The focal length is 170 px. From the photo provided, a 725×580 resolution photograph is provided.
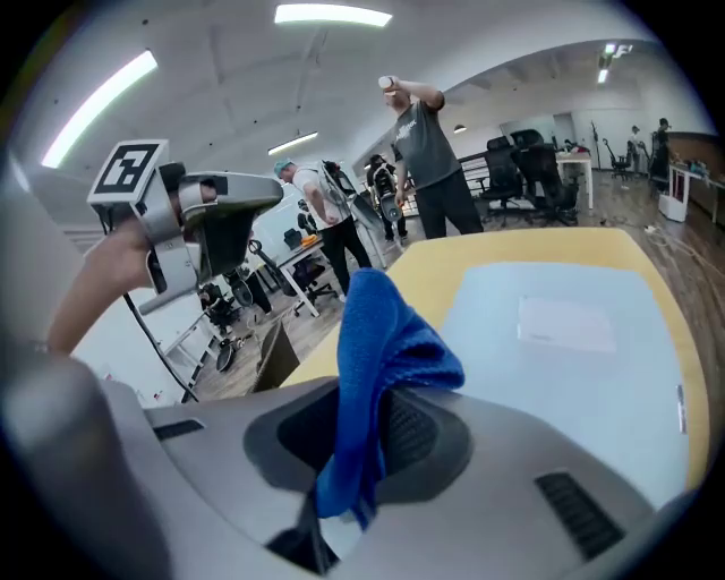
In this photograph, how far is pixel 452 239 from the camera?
1.507 feet

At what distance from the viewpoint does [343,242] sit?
169.0cm

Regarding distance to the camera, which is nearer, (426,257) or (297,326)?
(426,257)

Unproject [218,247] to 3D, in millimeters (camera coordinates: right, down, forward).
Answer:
(-161, -48, 150)

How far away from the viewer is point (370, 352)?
0.08 meters

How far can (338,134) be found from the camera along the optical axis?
4058 millimetres

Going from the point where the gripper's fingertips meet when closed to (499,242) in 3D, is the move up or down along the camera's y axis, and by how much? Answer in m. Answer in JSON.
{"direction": "up", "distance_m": 0.168}

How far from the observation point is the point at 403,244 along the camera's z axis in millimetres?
2842

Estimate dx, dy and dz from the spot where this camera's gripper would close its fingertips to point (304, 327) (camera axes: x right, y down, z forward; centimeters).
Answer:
(-72.5, 39.1, 186.0)

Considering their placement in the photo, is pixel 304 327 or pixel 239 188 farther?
pixel 304 327

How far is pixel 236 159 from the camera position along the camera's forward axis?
3080 mm

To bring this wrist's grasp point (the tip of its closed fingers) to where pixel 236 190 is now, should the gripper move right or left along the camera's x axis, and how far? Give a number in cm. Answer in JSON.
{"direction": "left", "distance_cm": 11.7}

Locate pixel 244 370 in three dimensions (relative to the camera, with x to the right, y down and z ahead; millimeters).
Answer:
(-1501, 993, 1750)

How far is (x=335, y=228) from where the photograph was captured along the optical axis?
1560mm

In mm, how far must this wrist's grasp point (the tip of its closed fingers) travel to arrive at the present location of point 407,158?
1301

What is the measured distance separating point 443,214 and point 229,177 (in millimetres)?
1300

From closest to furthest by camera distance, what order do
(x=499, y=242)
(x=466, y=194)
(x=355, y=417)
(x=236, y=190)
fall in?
(x=355, y=417) < (x=236, y=190) < (x=499, y=242) < (x=466, y=194)

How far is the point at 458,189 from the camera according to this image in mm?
926

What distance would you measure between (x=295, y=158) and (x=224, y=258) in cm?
556.1

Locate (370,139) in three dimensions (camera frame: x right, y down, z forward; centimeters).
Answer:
(15.0, -382.3, 348.6)

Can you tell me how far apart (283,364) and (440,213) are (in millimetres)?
1308

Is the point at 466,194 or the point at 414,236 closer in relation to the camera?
the point at 466,194

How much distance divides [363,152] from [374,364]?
18.224 feet

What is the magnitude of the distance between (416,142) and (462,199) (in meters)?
0.47

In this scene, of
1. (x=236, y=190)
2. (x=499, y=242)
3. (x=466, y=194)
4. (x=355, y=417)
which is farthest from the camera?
(x=466, y=194)

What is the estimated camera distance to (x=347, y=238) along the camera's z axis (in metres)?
1.66

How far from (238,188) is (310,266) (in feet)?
6.95
